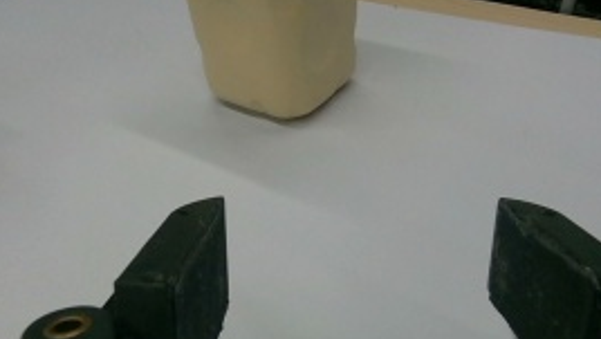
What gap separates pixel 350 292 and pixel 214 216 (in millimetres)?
129

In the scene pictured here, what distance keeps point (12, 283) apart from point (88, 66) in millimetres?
223

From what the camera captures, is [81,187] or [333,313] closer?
[333,313]

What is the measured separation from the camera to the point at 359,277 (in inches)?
8.38

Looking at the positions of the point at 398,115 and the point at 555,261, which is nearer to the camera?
the point at 555,261

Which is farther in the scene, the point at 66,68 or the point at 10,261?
the point at 66,68

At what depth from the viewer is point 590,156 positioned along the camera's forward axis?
0.264 meters

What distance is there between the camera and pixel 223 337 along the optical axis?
0.638 ft

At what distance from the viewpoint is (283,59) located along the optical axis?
0.902 ft

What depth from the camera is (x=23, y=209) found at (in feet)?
0.878

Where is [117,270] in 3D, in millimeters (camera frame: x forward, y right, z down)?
(228, -85, 48)

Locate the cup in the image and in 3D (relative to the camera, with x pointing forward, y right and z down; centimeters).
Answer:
(276,19), at (26.2, -1.2, -7.8)

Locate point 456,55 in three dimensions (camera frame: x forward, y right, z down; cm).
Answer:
(36.5, 11.6, -8.5)

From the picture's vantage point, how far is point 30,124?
338 millimetres

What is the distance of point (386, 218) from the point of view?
0.239 m

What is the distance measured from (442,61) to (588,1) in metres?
1.649

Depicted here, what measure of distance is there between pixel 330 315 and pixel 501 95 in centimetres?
20.1

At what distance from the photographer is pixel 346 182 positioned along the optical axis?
0.263 m
